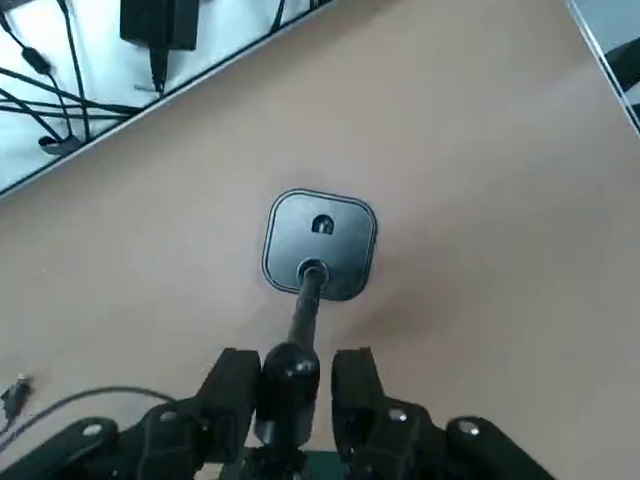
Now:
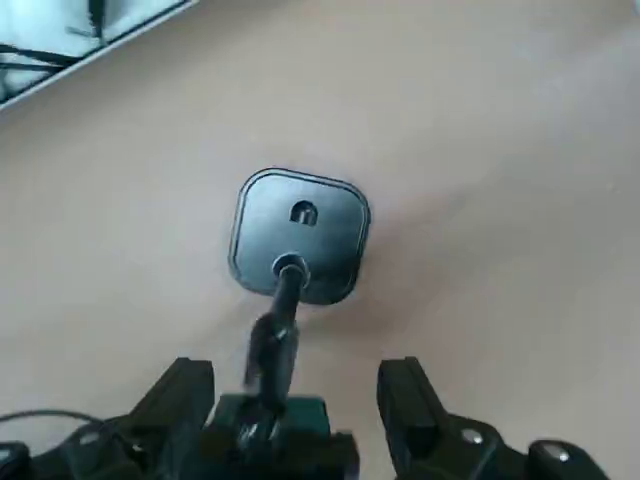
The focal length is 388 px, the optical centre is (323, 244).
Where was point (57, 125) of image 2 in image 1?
[126, 160]
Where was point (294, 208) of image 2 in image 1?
[314, 221]
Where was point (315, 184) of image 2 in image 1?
[331, 201]
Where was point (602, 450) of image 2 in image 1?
[590, 427]
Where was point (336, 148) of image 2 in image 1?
[348, 171]
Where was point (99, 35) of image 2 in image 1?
[159, 90]
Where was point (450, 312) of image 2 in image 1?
[448, 306]
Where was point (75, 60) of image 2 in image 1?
[140, 110]
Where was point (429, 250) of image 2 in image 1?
[428, 253]
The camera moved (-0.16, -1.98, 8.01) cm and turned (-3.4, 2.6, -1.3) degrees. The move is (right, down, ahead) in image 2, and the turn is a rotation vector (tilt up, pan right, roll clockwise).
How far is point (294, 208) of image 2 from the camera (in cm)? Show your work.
Same point in image 1: (314, 221)
Lens distortion: small
Corrected for the turn = (314, 221) rotated by (3.4, -2.6, 1.3) degrees = (297, 197)
Shift in y = 197 - 208 = -11 px
Pixels from centre = 197 - 244 = -47 px
Depth = (focal length * move down - pixels from centre * move ahead) / shift = (388 * (-1.98) - (-47) * 8.01) / (-11) = (-768.24 - (-376.47)) / (-11) = -391.77 / (-11) = 35.6 cm
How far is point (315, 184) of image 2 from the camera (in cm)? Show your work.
Same point in image 1: (331, 201)
Lens distortion: small
Corrected for the turn = (331, 201) rotated by (3.4, -2.6, 1.3) degrees = (315, 178)
Shift in y = 178 - 184 = -6 px, too small to triangulate
Estimated depth ~ 35.9 cm
